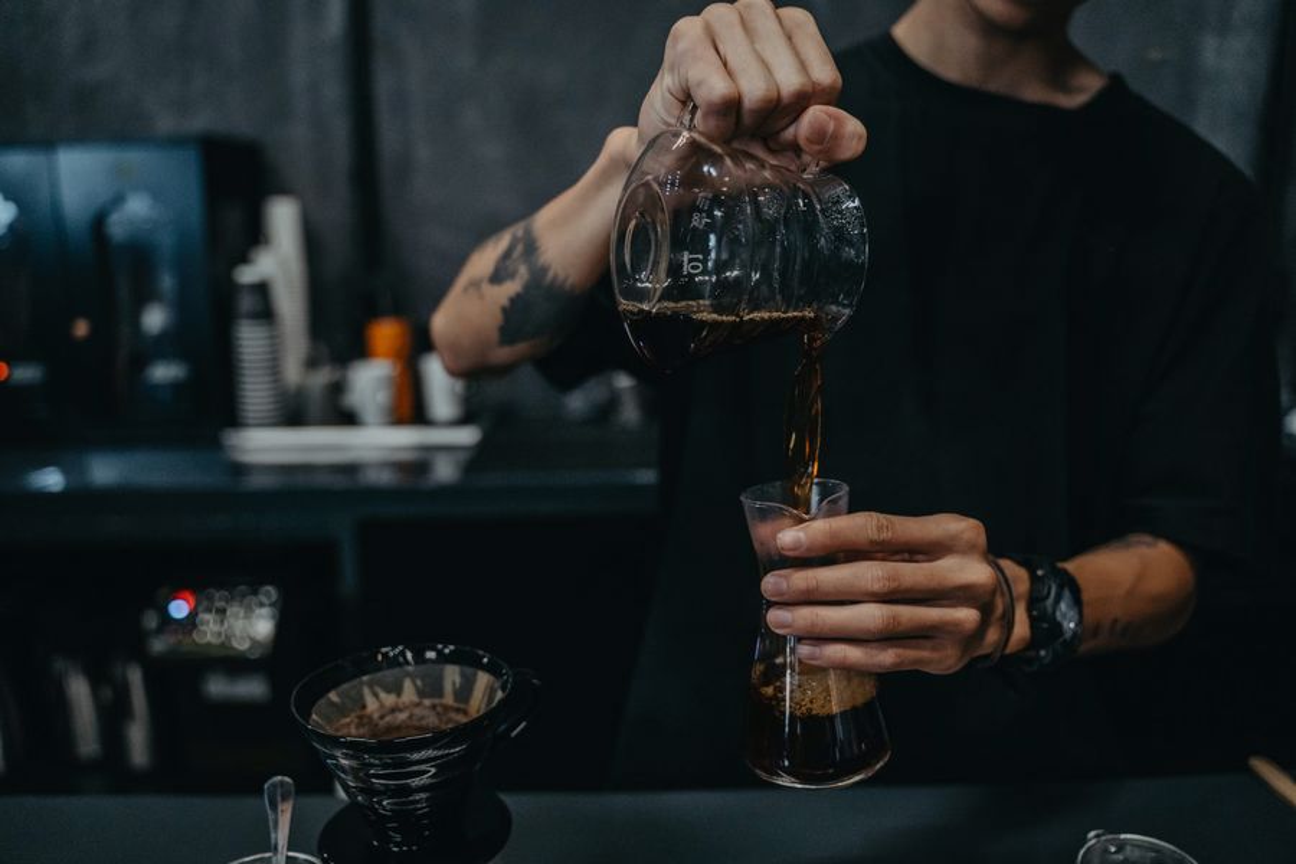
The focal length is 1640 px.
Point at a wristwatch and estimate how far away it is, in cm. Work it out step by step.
Location: (1050, 615)
Endpoints: (1050, 559), (1050, 668)
Size in the image = 668 - 559 = 109 px
True size: about 6.7 cm
Depth = focal length * true size / size in the image = 1640 * 6.7 / 109 = 100.8 cm
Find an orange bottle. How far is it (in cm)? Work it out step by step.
Location: (398, 353)
Endpoints: (383, 317), (409, 422)
Size in the image = sqrt((409 - 383)^2 + (422 - 317)^2) = 108 px
True size: about 12.4 cm
Depth = focal length * true size / size in the image = 1640 * 12.4 / 108 = 188.3 cm
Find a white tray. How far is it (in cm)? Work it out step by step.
Location: (342, 442)
Endpoints: (221, 442), (480, 439)
Size in the image = sqrt((480 - 221)^2 + (442 - 439)^2) = 259 px
True size: about 28.1 cm
Depth = focal length * true size / size in the image = 1640 * 28.1 / 259 = 177.9 cm
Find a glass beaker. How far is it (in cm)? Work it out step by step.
Location: (799, 690)
Endpoints: (779, 483), (820, 785)
Size in the image = sqrt((820 - 779)^2 + (785 - 483)^2) = 305 px
True size: about 16.5 cm
Depth = focal length * true size / size in the image = 1640 * 16.5 / 305 = 88.7 cm
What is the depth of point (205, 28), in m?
1.95
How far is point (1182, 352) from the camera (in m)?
1.16
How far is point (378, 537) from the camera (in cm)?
162.9
